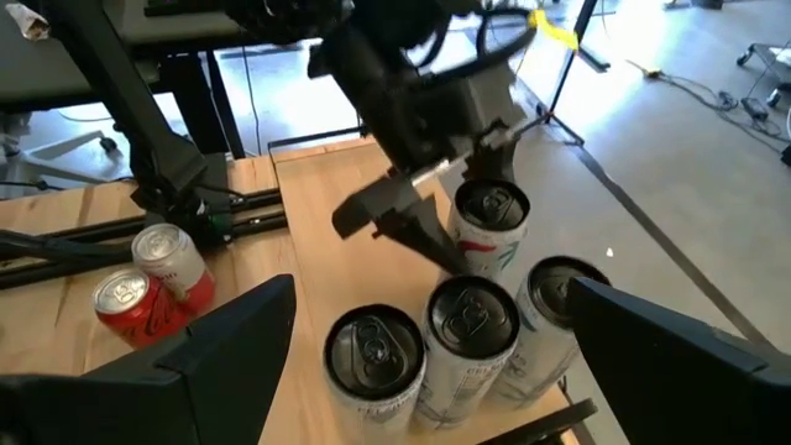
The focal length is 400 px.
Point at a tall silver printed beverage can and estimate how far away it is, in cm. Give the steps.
Position in the image: (471, 329)
Endpoints: (426, 349), (508, 358)
Apparent size = √((508 − 426)² + (358 − 349)²) = 82 px
True size ≈ 4.5 cm
Depth = focal length × true size / apparent size = 400 × 4.5 / 82 = 22.0 cm
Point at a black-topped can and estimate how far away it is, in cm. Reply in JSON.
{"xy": [548, 350], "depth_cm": 24.2}
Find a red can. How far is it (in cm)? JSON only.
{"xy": [136, 308], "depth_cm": 41.9}
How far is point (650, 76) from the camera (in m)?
2.761
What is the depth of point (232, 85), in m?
2.427
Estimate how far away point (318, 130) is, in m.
2.186
